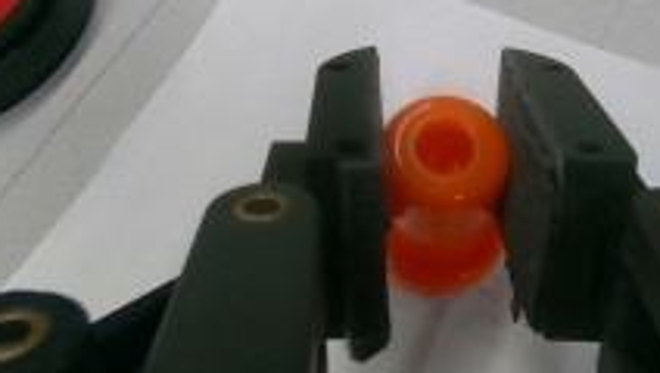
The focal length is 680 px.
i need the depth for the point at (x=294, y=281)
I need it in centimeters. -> Estimated at 6.3 centimeters.
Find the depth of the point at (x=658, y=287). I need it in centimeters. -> The point at (x=658, y=287) sits about 6.4 centimeters away.
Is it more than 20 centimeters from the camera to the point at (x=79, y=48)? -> Nope.
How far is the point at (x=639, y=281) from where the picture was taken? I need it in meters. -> The point at (x=639, y=281) sits about 0.069 meters away.
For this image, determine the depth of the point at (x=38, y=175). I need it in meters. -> 0.137 meters from the camera.
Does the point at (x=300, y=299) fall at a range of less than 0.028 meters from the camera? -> Nope.
